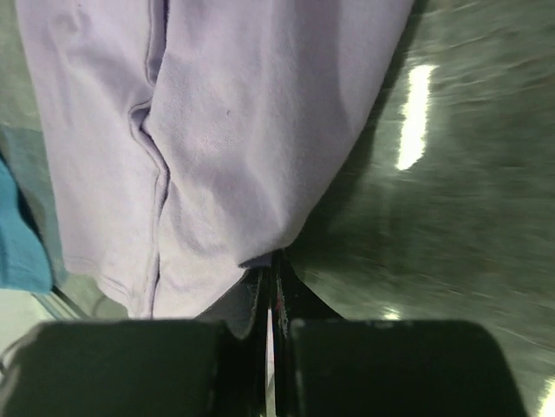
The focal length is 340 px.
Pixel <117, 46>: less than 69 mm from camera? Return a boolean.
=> False
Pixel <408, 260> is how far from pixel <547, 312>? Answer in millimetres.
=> Roughly 38 mm
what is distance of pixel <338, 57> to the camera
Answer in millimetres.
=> Roughly 96 mm
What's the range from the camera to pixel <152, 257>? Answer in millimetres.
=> Roughly 210 mm
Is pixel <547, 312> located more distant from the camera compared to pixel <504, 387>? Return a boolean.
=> True
